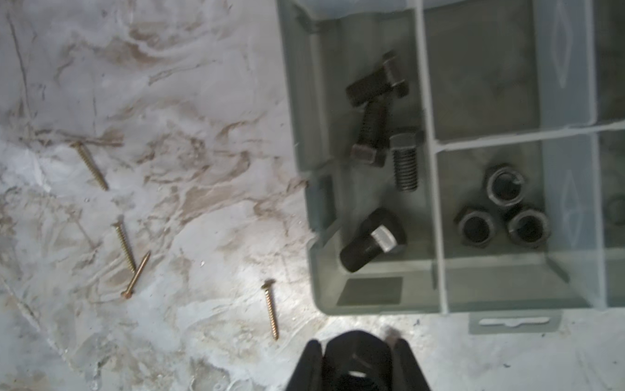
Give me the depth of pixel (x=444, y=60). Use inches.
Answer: 6.6 in
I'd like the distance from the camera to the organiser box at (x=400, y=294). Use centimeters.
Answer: 16.7 cm
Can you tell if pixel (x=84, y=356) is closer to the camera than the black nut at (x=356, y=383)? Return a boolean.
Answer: False
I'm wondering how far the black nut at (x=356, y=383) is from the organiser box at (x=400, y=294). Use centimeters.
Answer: 8.1 cm
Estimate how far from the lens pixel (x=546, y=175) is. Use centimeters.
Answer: 15.8 cm
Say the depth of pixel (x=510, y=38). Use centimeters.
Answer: 15.5 cm
